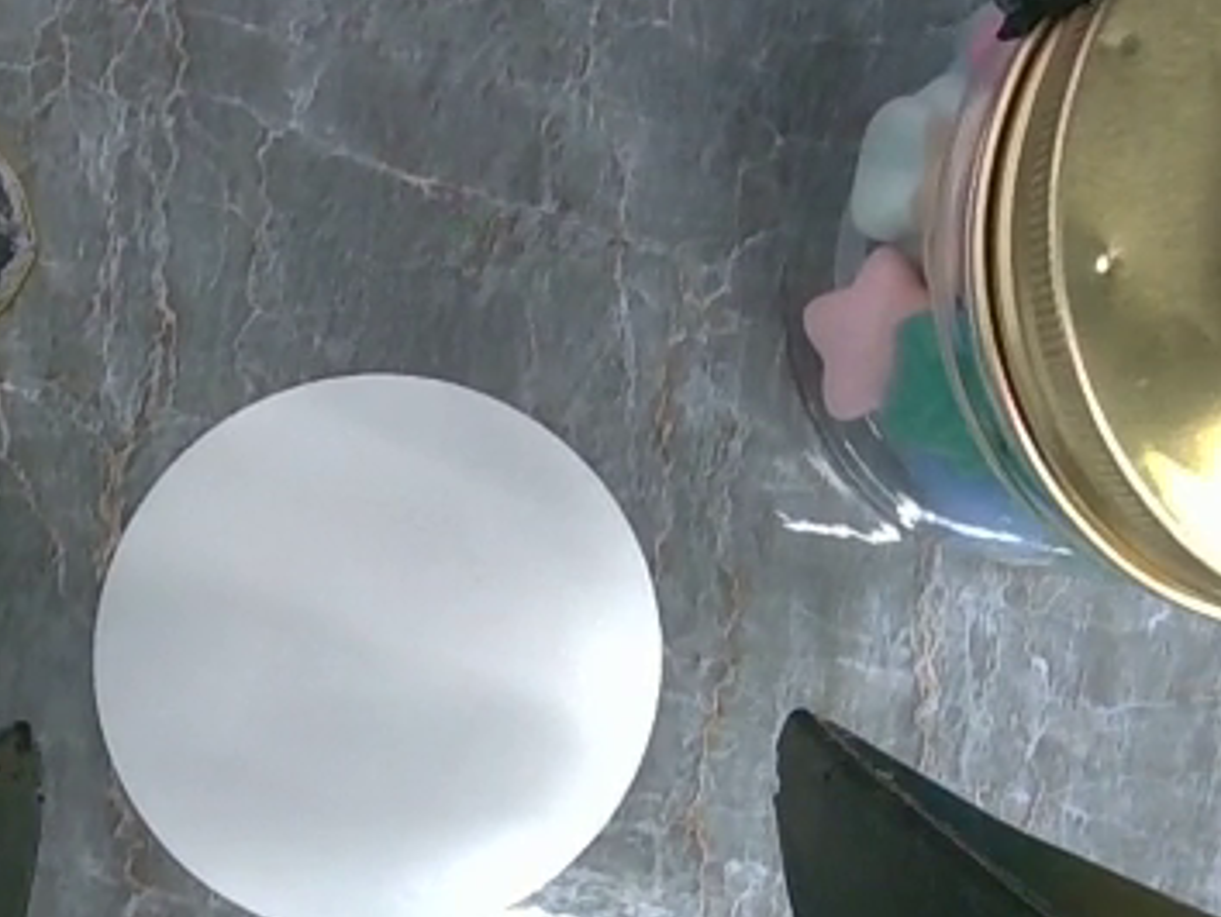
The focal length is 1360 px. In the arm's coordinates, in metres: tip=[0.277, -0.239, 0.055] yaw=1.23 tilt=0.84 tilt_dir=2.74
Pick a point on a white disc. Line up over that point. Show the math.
White disc: pixel (381, 622)
Where the gripper would land: (389, 707)
Error right in the picture ~ -0.001 m
Error up in the picture ~ 0.012 m
Picture right, in the arm's axes = (cos(yaw), sin(yaw)) = (cos(1.23), sin(1.23)) = (0.334, 0.942)
Picture up, in the arm's axes = (-sin(yaw), cos(yaw)) = (-0.942, 0.334)
Move = error right * picture right + error up * picture up = -0.001 * (0.334, 0.942) + 0.012 * (-0.942, 0.334) = (-0.012, 0.003) m
New position = tip + move = (0.277, -0.239) + (-0.012, 0.003) = (0.265, -0.236) m
Distance to move = sqrt((-0.012)**2 + 0.003**2) = 0.012 m
Lined up before the move (within 0.02 m)? 0.012 < 0.02, so yes
